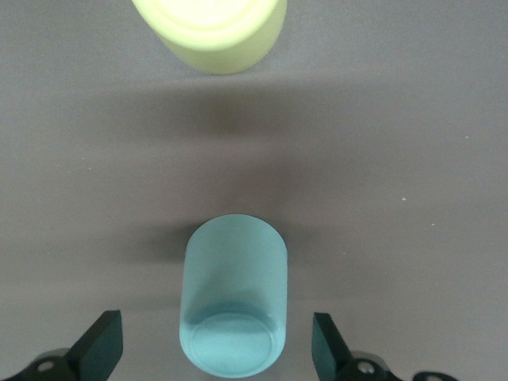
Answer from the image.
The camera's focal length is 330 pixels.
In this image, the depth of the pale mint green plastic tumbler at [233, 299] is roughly sixteen centimetres.
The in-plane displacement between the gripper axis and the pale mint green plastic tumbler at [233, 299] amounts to one centimetre to the right and one centimetre up.
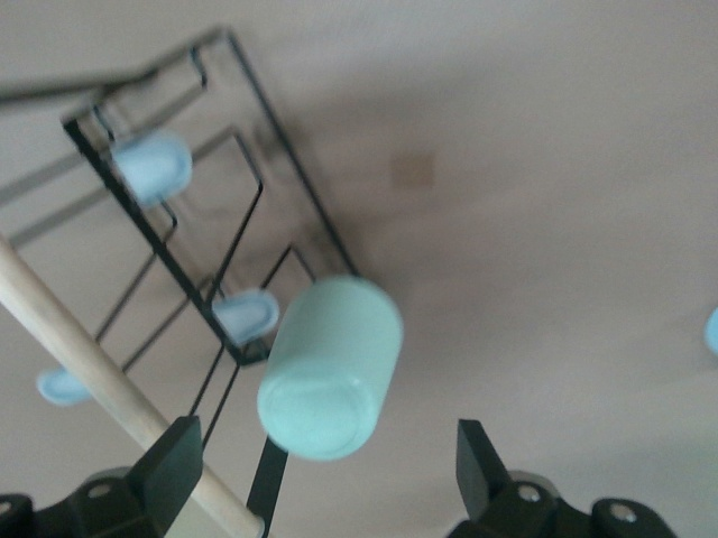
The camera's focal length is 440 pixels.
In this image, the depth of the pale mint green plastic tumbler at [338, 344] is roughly twenty-two centimetres.
